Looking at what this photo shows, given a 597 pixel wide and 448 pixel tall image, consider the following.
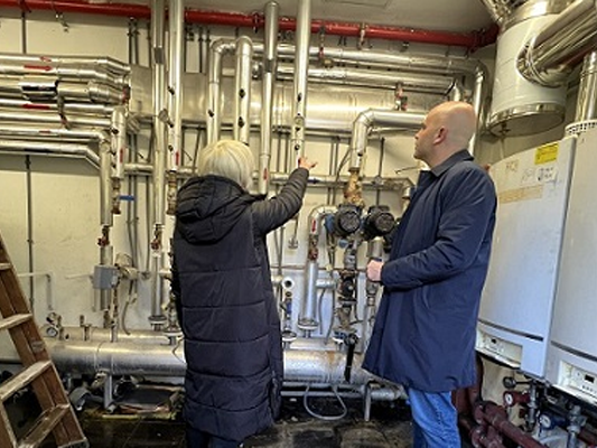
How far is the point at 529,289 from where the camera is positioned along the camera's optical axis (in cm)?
158

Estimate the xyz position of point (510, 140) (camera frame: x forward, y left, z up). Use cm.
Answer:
(251, -144, 57)

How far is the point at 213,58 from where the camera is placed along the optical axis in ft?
7.15

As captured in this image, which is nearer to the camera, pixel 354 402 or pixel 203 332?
pixel 203 332

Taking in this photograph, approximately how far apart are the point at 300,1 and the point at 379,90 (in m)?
0.80

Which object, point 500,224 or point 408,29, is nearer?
point 500,224

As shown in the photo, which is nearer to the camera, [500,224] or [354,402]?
[500,224]

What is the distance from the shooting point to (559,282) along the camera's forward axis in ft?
4.86

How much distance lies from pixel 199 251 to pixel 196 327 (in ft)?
0.90

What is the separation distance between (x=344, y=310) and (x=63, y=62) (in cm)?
237

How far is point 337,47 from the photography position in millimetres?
2397

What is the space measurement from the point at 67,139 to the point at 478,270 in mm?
2401

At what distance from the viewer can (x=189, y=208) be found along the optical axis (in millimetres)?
1180

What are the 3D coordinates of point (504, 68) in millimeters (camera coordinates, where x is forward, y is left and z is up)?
(1889, -1056, 802)

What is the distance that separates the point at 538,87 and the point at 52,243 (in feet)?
10.3

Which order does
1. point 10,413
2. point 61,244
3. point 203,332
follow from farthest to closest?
point 61,244
point 10,413
point 203,332

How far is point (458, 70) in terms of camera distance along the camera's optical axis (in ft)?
7.99

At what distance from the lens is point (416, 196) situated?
1.45 meters

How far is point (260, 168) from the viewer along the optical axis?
2240 millimetres

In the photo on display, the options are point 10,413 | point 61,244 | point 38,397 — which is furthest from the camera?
point 61,244

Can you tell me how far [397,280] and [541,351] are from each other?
75 cm

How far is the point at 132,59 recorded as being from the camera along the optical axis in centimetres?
239

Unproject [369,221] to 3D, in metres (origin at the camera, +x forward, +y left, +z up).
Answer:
(2.15, -0.42, 0.02)
